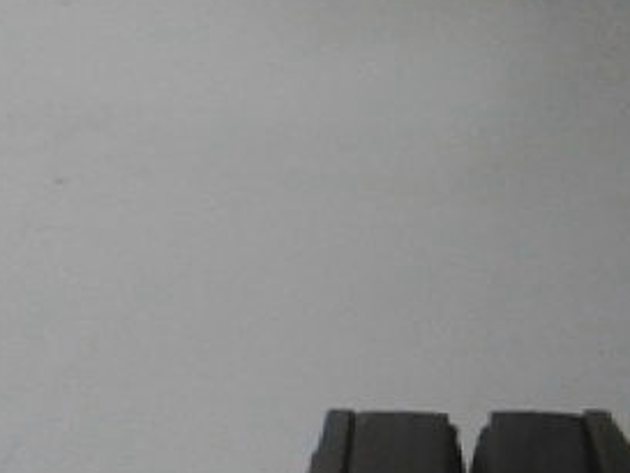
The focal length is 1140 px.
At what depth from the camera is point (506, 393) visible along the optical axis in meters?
1.601

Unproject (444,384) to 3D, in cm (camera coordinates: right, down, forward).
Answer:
(18.6, 21.3, 164.8)

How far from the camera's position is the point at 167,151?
236.8 cm

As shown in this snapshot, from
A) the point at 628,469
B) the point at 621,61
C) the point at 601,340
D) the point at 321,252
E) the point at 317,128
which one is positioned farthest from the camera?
the point at 621,61

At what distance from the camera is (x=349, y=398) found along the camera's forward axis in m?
1.565

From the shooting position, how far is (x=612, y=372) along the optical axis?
5.425ft

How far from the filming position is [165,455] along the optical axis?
1.542 meters

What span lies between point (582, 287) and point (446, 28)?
1.302 metres

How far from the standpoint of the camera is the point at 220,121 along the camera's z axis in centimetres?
249.0

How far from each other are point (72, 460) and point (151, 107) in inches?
45.87

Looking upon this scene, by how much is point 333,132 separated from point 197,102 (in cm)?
34.0

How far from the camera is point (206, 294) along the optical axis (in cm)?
188.3

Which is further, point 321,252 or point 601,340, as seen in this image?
point 321,252

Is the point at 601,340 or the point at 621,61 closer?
the point at 601,340

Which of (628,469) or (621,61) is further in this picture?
(621,61)

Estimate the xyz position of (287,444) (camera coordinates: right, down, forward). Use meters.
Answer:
(-0.034, 0.274, 1.547)

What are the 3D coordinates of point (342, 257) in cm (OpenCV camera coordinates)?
(4.8, 3.5, 197.1)

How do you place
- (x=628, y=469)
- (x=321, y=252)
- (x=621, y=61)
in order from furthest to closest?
(x=621, y=61)
(x=321, y=252)
(x=628, y=469)

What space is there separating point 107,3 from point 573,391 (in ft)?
6.656

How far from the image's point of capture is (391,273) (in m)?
1.921

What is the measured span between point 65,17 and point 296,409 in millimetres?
1818

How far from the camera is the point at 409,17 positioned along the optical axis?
309.3 cm
